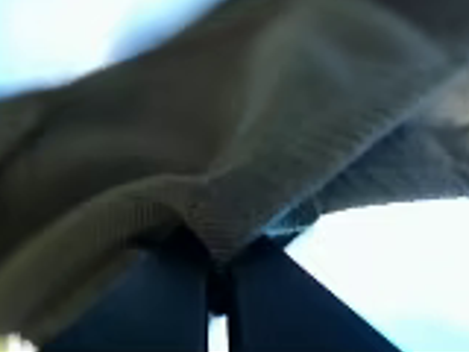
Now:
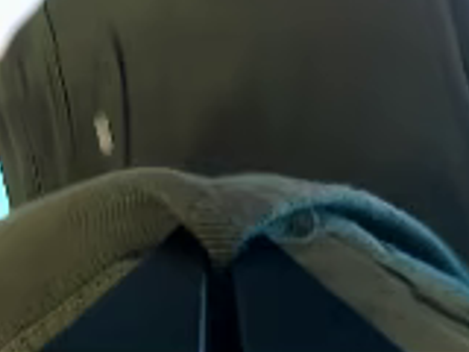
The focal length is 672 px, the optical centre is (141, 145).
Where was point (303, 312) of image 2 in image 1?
on the gripper
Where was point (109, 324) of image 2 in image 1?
on the gripper
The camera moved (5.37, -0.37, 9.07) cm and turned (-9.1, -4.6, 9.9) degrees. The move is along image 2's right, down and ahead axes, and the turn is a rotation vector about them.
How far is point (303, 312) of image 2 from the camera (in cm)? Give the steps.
Match in image 1: it moves with the camera, so can't triangulate
Estimated depth ≈ 11.2 cm
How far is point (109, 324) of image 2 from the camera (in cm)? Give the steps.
Match in image 1: it moves with the camera, so can't triangulate
Estimated depth ≈ 10.5 cm
